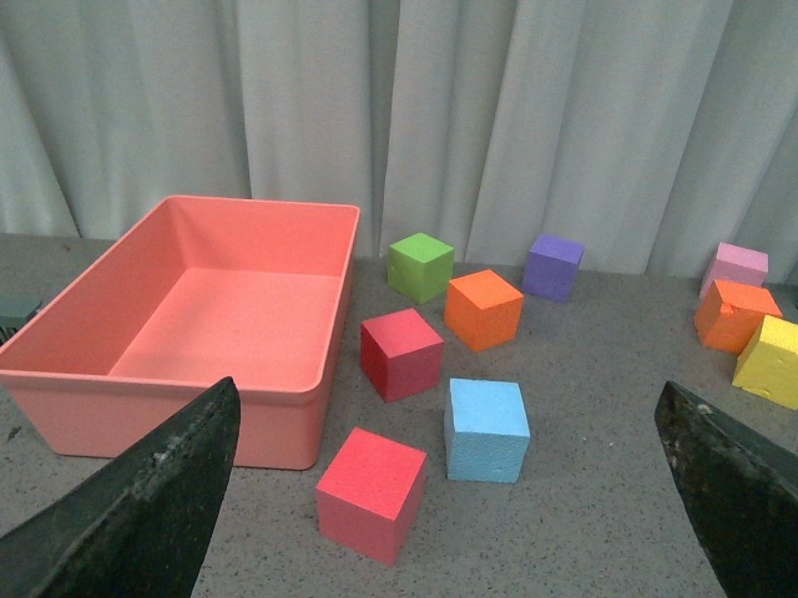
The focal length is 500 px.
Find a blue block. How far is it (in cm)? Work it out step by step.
Pixel: (486, 429)
Opposite edges: (484, 481), (489, 382)
Size in the image = sqrt((489 - 484)^2 + (481 - 382)^2) = 99 px
Actual size: about 8.2 cm
Distance = focal length * actual size / size in the image = 500 * 8.2 / 99 = 41.4 cm
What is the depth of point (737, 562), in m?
0.079
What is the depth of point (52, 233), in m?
0.742
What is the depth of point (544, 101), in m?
0.599
